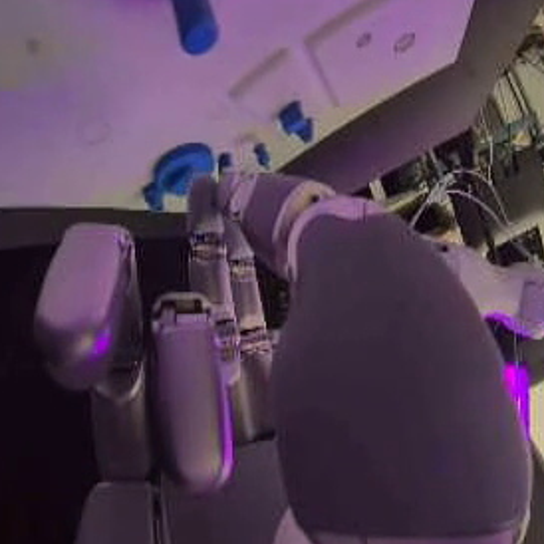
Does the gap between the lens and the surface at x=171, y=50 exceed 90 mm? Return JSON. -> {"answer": true}
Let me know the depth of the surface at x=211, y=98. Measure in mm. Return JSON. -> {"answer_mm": 185}
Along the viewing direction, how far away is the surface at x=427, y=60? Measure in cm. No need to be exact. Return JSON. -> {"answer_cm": 23}
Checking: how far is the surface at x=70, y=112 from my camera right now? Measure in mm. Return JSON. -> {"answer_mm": 128}
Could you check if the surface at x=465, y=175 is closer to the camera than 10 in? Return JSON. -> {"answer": false}
